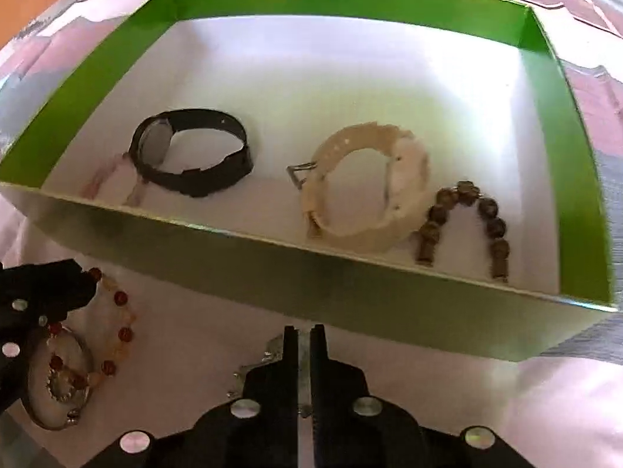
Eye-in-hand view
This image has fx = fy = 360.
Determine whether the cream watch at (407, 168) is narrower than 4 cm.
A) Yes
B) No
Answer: B
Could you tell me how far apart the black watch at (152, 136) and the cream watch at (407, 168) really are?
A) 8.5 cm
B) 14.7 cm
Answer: B
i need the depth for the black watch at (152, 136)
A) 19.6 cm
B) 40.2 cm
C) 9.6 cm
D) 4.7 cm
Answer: A
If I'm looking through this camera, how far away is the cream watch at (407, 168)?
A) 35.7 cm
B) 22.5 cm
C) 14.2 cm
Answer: C
